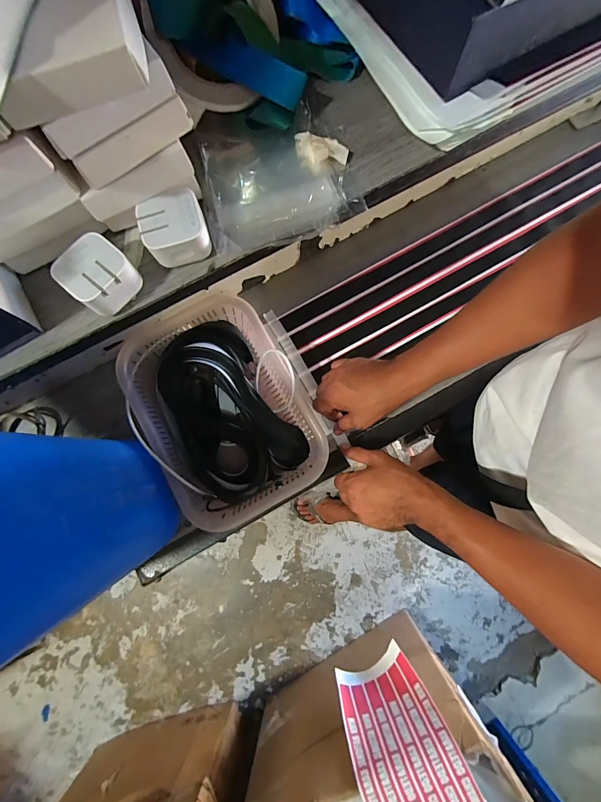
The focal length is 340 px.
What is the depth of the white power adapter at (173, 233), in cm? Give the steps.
Endpoints: (163, 194), (183, 266)
Physical size ≈ 5.6 cm
Size in the image = √((183 − 163)² + (266 − 194)²) = 75 px
Distance = focal length × physical size ÷ size in the image = 340 × 5.6 ÷ 75 = 25.4 cm
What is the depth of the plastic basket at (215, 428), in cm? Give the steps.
Endpoints: (158, 321), (269, 512)
Physical size ≈ 33.0 cm
Size in the image = √((269 − 158)² + (512 − 321)²) = 221 px
Distance = focal length × physical size ÷ size in the image = 340 × 33.0 ÷ 221 = 50.8 cm
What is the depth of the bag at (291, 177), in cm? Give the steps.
Endpoints: (204, 180), (351, 155)
Physical size ≈ 12.2 cm
Size in the image = √((351 − 204)² + (180 − 155)²) = 149 px
Distance = focal length × physical size ÷ size in the image = 340 × 12.2 ÷ 149 = 27.8 cm
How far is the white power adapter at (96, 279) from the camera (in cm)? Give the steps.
Endpoints: (68, 247), (126, 305)
Physical size ≈ 6.1 cm
Size in the image = √((126 − 68)² + (305 − 247)²) = 82 px
Distance = focal length × physical size ÷ size in the image = 340 × 6.1 ÷ 82 = 25.3 cm
